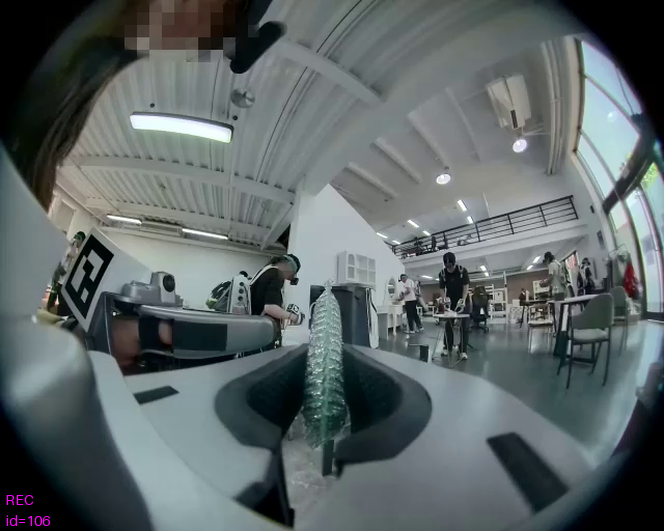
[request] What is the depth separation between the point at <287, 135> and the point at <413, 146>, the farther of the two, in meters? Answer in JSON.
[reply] {"result_m": 2.66}
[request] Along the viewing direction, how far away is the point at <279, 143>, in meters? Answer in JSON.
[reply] {"result_m": 1.45}
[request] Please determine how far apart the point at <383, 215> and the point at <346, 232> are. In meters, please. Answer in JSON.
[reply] {"result_m": 4.68}
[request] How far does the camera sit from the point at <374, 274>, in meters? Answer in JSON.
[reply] {"result_m": 3.52}
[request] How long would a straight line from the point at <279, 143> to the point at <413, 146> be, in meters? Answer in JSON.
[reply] {"result_m": 4.93}
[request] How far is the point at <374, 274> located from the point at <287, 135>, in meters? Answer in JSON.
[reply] {"result_m": 3.07}
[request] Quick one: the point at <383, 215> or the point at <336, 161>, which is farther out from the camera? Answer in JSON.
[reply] {"result": "point at <383, 215>"}
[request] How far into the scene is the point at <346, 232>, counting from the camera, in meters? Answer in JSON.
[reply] {"result_m": 3.46}
